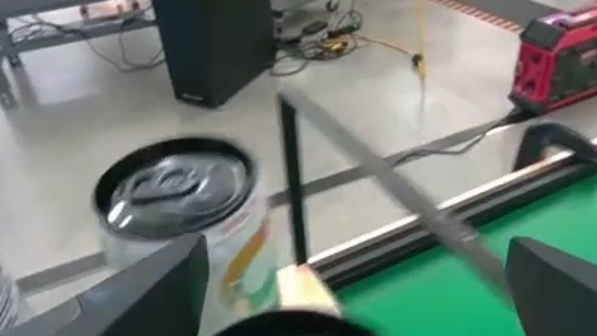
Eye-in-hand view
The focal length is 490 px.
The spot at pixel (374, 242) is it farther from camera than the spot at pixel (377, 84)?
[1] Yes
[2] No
2
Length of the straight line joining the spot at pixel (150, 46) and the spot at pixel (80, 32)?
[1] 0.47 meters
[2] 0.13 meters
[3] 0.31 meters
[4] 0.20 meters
1
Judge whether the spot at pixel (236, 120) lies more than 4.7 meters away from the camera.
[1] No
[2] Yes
1
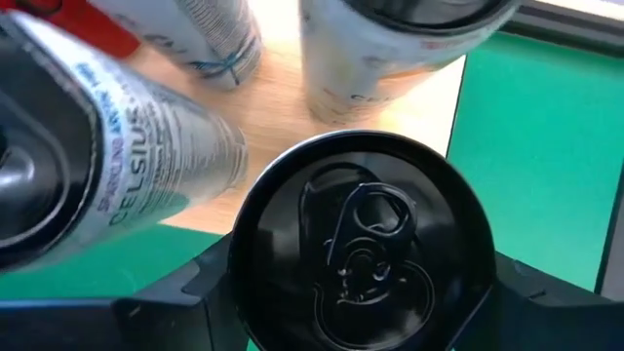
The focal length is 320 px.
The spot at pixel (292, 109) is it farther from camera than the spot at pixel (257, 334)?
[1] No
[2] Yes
2
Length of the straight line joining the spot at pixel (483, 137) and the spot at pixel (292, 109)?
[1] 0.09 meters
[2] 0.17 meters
2
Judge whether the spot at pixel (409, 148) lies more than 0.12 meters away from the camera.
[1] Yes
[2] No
2
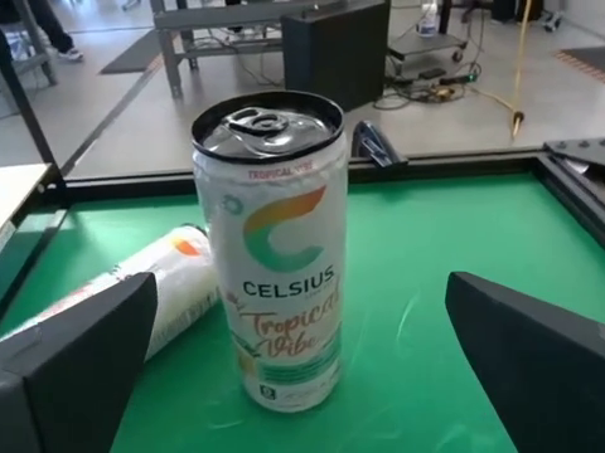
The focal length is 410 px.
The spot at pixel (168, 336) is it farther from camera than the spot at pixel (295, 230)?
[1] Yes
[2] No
1
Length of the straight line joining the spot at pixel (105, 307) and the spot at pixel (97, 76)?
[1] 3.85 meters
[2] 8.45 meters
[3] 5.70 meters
1
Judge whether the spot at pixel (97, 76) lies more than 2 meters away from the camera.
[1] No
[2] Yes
2
